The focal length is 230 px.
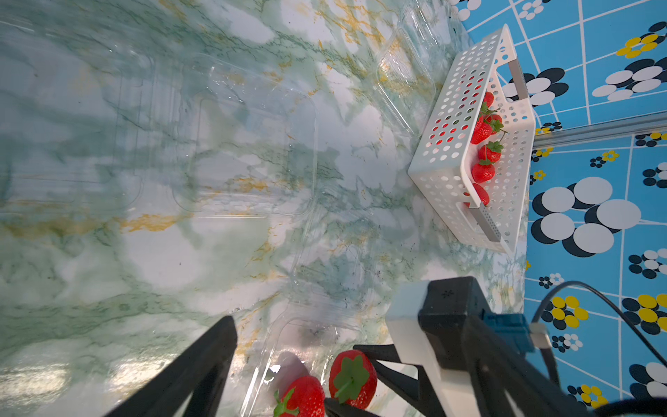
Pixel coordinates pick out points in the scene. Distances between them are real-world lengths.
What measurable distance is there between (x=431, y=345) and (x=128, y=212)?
0.637 feet

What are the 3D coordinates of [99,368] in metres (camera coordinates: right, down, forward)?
(-0.148, 0.098, 0.141)

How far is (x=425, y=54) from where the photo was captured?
37.0cm

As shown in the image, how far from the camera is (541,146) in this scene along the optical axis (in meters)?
0.778

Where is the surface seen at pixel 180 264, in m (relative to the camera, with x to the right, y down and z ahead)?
(-0.117, 0.045, 0.167)

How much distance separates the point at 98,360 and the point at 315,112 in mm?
232

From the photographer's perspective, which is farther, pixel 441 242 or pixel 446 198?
pixel 441 242

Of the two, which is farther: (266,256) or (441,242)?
(441,242)

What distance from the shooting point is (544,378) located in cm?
6.5

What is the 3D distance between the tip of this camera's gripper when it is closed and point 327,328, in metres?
0.167

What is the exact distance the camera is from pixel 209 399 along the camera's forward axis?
8.0 centimetres

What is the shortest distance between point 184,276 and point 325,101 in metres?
0.194

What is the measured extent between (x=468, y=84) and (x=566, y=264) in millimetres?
650

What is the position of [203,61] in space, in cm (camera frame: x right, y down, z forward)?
(-10.8, -9.7, 17.8)

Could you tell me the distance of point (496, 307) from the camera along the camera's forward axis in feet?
1.736

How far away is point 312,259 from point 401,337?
12.8 cm

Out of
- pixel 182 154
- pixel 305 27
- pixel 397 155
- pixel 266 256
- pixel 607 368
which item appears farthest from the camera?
pixel 607 368

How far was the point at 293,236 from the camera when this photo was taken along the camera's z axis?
0.222 m

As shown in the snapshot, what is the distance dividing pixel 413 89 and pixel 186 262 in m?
0.343

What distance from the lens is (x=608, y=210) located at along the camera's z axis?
2.090ft

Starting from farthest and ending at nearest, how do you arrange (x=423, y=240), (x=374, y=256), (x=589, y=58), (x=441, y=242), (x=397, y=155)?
(x=589, y=58) > (x=441, y=242) > (x=423, y=240) > (x=397, y=155) > (x=374, y=256)

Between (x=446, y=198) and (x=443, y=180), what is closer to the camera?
(x=443, y=180)

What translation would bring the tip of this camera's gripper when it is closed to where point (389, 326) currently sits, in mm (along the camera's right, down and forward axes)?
(24, 14, 29)

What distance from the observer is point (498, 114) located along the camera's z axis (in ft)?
1.544

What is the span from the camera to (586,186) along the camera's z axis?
68.1 centimetres

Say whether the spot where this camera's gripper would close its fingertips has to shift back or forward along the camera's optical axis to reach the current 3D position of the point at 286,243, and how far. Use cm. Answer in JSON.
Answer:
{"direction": "forward", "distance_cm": 12.2}

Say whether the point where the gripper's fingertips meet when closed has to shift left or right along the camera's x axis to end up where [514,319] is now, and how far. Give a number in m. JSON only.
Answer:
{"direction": "right", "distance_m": 0.077}
